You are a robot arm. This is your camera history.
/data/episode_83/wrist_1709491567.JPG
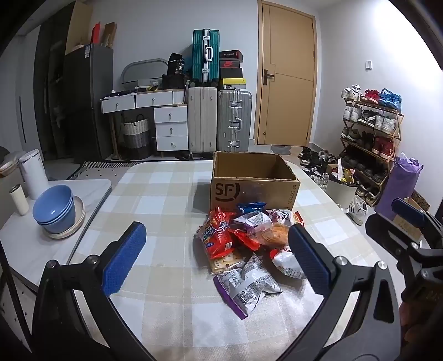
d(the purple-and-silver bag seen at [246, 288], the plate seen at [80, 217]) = 56 cm
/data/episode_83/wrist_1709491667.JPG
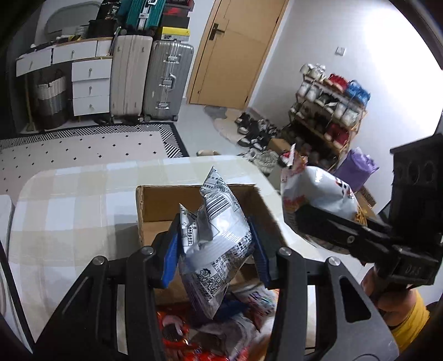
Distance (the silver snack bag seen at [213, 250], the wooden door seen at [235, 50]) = 257 cm
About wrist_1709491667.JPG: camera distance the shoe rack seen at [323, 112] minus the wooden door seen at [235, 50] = -46 cm
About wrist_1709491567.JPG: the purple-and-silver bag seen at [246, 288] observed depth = 24 cm
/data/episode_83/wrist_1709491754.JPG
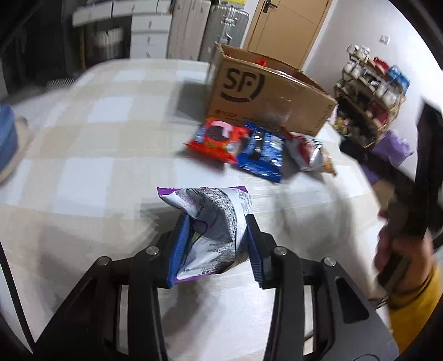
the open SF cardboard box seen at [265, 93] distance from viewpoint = 22 cm
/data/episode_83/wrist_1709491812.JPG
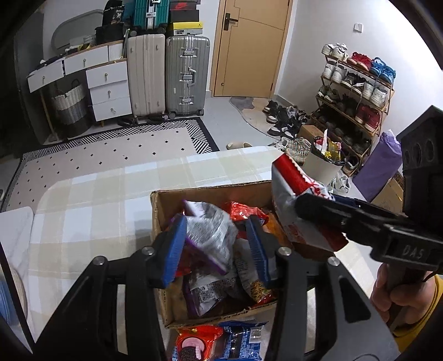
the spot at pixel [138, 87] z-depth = 125 cm
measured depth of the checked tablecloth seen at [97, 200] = 30 cm
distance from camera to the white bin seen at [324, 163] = 87 cm
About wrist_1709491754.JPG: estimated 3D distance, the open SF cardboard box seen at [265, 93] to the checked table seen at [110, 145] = 23 cm
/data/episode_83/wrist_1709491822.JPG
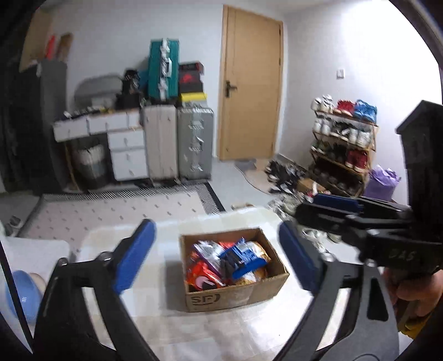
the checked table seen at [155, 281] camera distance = 35 cm
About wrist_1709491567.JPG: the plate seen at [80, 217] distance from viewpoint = 43 cm
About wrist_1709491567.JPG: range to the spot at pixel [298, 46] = 197 cm
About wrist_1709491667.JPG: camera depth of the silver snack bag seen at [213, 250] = 9 cm
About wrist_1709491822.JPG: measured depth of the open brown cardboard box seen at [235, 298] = 28 cm
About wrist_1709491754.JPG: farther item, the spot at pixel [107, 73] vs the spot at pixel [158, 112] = The spot at pixel [107, 73]
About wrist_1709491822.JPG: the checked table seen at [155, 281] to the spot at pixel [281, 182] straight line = 184 cm
